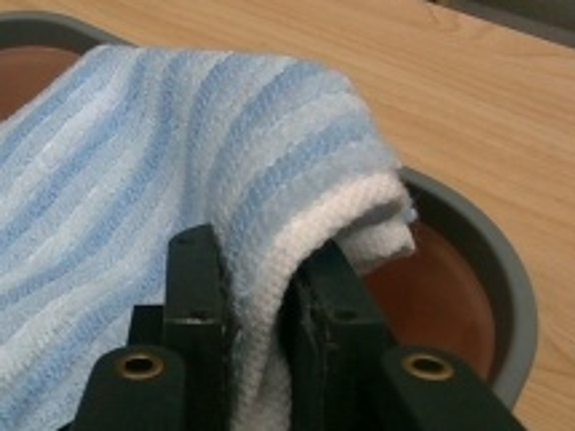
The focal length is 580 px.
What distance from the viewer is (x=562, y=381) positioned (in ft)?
0.70

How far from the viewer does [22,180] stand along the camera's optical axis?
0.15 meters

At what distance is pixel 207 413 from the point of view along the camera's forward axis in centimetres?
7.4

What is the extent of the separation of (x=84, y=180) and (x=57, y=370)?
49 millimetres

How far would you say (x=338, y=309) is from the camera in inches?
2.96

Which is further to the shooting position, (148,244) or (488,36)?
(488,36)

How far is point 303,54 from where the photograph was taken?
0.33 m

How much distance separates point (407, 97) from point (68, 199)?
206 millimetres

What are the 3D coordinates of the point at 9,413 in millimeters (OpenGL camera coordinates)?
(-58, -42, -113)

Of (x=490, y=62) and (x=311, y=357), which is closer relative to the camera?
(x=311, y=357)

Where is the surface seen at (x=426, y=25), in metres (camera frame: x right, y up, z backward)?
(0.077, 0.107, -0.348)

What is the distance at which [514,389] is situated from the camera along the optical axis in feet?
0.38

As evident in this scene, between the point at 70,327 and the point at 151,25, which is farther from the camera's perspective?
the point at 151,25

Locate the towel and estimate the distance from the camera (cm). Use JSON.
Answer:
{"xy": [36, 250], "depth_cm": 14.4}

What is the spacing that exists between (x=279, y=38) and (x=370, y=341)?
0.934 ft

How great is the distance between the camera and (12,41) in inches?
7.35

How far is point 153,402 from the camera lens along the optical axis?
59mm

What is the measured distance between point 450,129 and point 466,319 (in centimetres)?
16.7
